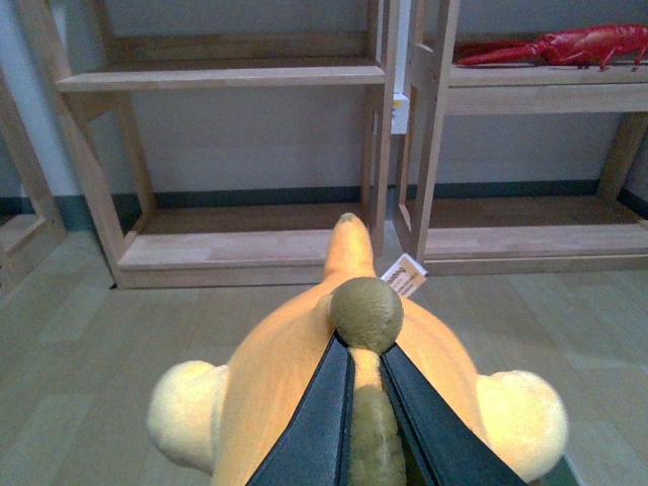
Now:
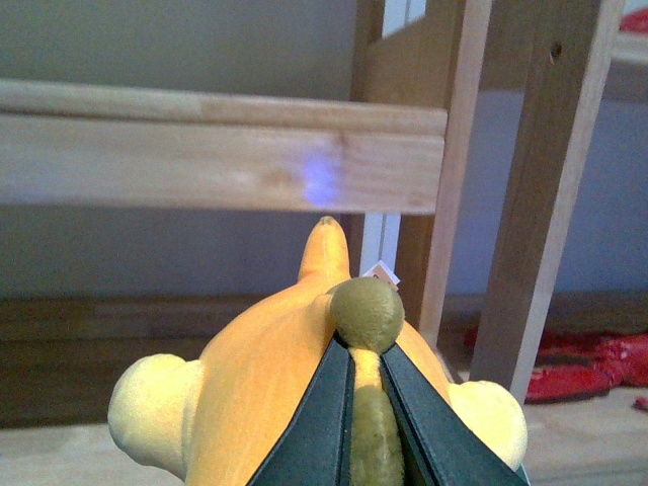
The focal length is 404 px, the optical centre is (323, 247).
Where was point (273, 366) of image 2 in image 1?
moved
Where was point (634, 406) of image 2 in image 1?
out of view
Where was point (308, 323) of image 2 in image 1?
moved
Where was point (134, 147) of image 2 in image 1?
out of view
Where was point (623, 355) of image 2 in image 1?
out of view
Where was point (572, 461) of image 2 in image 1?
out of view
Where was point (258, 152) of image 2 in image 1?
out of view
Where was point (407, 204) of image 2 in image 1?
out of view
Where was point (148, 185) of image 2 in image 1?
out of view
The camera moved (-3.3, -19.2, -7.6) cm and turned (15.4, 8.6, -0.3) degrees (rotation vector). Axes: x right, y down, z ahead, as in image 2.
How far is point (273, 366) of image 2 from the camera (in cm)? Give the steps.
In image 1: it moved, so can't triangulate
Estimated depth ≈ 11.0 cm
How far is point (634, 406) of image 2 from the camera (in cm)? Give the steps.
In image 1: out of view, so can't triangulate
Estimated depth ≈ 53.2 cm
